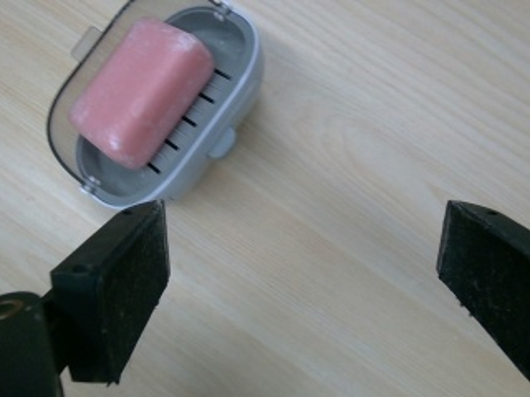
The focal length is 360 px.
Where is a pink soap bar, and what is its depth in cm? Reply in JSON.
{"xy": [138, 96], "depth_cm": 18.4}
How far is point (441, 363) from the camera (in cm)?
23.8
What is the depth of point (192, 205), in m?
0.24
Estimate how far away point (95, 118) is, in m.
0.19
